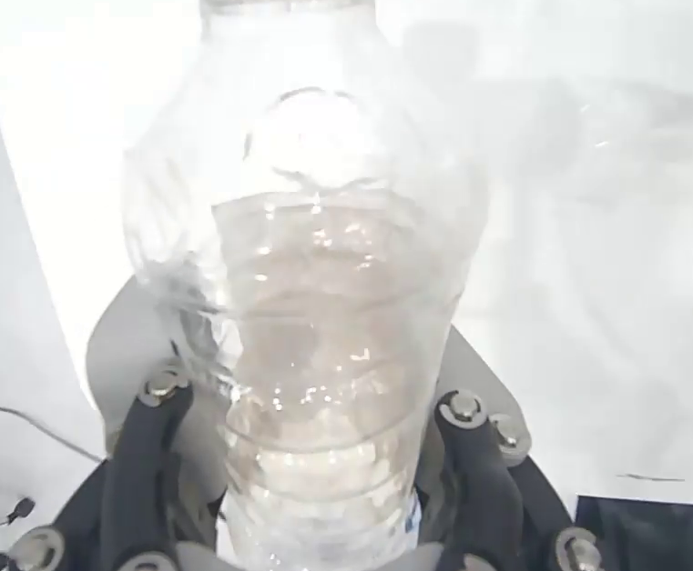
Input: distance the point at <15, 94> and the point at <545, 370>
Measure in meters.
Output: 0.318 m.
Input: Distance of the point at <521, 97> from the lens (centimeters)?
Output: 18.6 cm.
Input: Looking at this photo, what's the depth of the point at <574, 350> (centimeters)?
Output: 22.5 cm.
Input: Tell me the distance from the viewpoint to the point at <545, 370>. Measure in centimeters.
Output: 23.2 cm.
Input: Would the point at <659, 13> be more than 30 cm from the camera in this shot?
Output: Nope.
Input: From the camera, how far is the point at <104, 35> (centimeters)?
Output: 19.8 cm.
